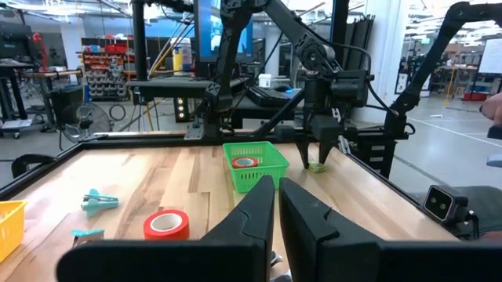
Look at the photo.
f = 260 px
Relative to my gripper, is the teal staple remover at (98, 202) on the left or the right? left
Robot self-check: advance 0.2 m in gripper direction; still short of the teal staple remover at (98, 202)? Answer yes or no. yes
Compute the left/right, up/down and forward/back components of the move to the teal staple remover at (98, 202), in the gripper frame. 0.276 m to the left, 0.186 m down and 0.273 m forward
